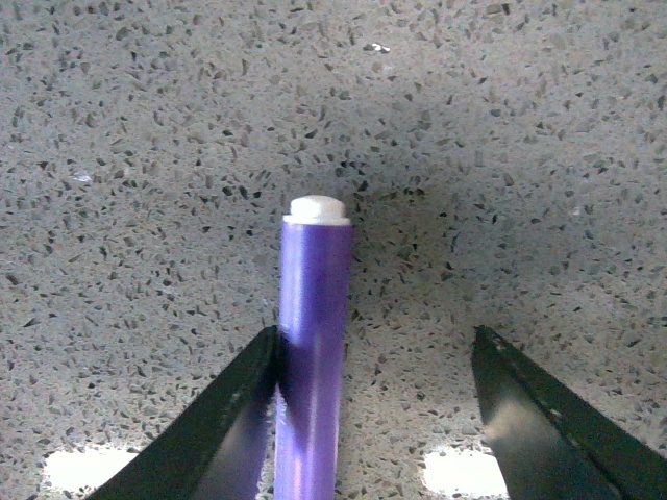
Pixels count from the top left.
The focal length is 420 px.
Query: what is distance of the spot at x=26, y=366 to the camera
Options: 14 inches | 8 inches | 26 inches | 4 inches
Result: 4 inches
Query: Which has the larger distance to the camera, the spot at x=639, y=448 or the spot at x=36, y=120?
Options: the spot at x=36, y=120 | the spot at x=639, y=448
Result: the spot at x=36, y=120
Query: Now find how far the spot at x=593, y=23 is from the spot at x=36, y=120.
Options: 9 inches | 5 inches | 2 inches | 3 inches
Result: 5 inches
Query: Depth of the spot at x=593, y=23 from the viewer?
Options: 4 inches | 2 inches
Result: 4 inches
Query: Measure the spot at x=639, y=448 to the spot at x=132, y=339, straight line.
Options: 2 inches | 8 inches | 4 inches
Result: 4 inches
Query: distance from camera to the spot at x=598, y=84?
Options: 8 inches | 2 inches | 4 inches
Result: 4 inches
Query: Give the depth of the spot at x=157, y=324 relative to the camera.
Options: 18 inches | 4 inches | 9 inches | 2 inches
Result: 4 inches
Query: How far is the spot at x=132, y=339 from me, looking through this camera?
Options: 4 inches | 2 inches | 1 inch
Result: 4 inches
